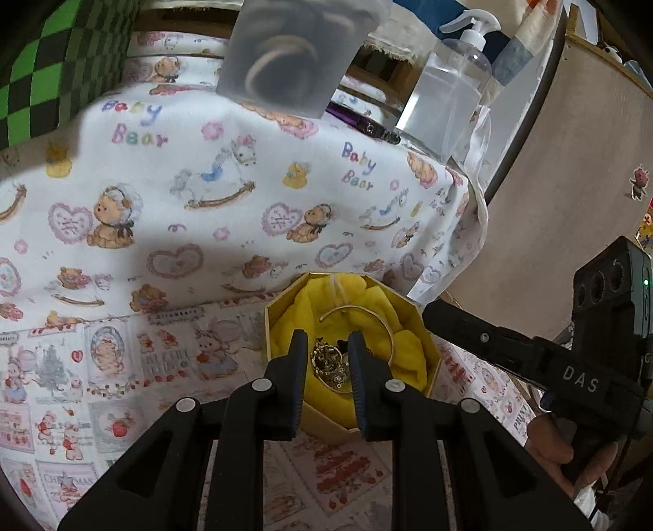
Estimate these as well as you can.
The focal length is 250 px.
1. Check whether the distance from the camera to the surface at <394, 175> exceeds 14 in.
No
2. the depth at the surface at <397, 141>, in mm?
Roughly 180 mm from the viewpoint.
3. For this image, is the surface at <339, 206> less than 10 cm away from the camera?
No
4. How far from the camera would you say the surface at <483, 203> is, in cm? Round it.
It's about 25 cm away.
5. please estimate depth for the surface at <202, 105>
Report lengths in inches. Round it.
About 3 in.
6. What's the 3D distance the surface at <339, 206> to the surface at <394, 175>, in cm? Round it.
My estimate is 5 cm.
